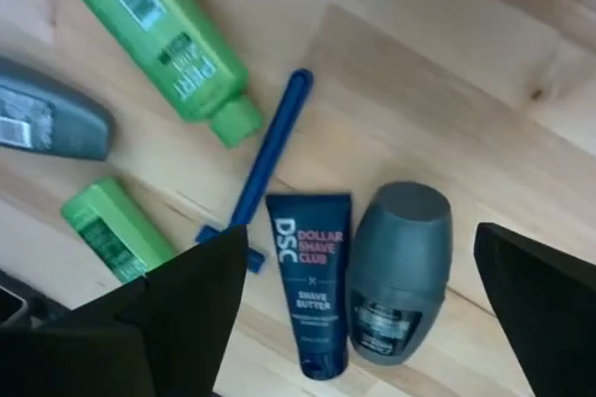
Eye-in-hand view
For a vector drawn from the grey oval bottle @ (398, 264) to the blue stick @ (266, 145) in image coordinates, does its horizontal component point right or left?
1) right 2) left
2
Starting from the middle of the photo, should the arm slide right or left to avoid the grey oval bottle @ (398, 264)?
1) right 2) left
2
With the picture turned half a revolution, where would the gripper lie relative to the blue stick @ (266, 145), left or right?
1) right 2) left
2
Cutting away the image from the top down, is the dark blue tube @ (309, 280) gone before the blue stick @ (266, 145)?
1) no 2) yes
1
